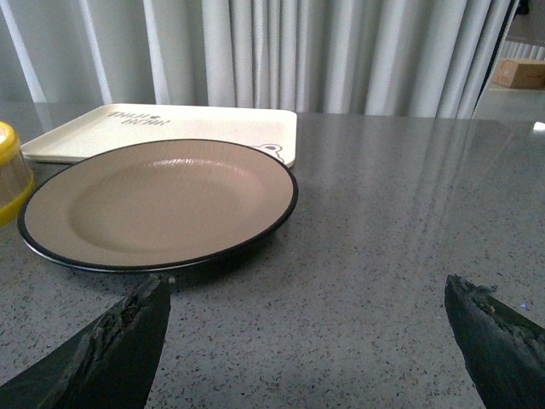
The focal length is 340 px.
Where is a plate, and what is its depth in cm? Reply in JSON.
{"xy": [162, 199], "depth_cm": 33.3}
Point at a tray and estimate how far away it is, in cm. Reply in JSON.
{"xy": [212, 131], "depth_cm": 57.9}
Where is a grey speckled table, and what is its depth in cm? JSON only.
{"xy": [400, 205], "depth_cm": 37.5}
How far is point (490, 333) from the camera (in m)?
0.081
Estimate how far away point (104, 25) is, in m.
0.646
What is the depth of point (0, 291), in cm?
25.1
